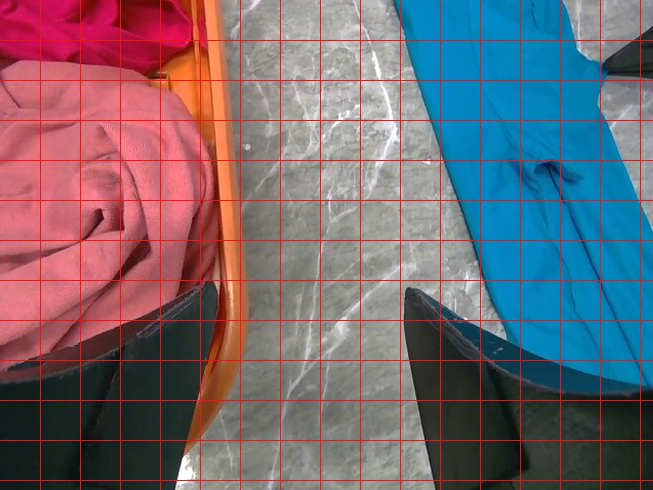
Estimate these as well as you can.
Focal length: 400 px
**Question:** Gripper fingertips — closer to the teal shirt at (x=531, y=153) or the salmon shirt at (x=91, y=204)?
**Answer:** the salmon shirt

